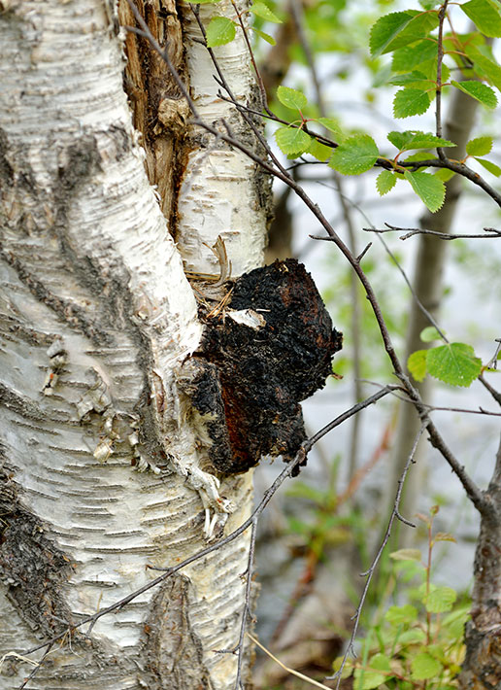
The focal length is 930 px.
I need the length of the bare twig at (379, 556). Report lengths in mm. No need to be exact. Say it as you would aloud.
Two hundred twenty-eight millimetres
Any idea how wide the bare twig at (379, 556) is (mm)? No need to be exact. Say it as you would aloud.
Five millimetres
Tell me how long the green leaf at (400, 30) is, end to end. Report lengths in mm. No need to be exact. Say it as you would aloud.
Sixty-five millimetres
